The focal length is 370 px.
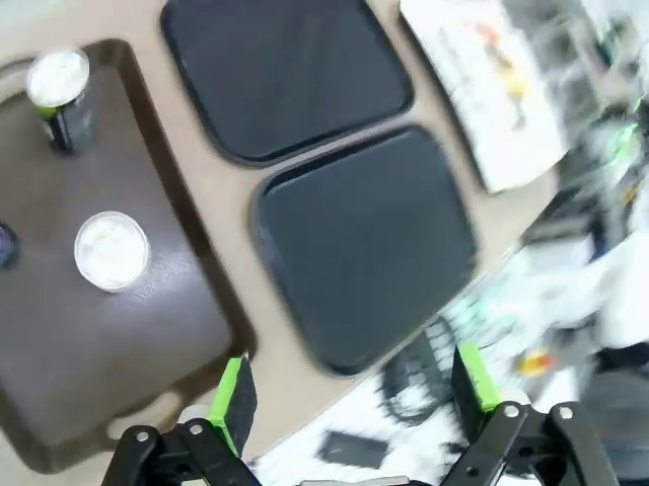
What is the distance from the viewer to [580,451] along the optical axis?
0.068 m

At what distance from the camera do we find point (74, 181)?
0.952 feet

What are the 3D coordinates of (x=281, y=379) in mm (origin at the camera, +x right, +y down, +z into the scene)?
(-58, 135, 402)

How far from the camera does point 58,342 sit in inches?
10.73

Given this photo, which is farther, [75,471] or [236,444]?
[75,471]

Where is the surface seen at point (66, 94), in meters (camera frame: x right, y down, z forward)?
(-0.191, -0.121, 0.195)

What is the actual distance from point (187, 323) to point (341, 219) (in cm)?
22.6

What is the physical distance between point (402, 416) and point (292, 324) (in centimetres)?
41.5

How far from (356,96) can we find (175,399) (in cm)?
44.9

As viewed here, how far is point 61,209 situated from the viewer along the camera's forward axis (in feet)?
0.926

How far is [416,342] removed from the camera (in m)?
0.717

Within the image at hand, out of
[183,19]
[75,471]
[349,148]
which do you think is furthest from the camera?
[349,148]

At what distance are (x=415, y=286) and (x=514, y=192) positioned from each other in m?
0.375

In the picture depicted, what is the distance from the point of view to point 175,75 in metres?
0.354

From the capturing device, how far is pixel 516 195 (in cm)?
71.6

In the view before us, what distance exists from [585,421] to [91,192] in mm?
394

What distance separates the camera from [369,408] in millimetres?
651

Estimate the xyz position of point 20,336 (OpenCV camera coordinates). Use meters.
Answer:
(-0.293, 0.070, 0.250)

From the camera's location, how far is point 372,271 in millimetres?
482

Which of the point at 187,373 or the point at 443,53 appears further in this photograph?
the point at 443,53

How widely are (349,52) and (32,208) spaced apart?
46.3cm

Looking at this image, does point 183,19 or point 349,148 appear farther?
point 349,148

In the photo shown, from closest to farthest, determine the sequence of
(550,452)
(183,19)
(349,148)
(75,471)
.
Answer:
(550,452)
(75,471)
(183,19)
(349,148)
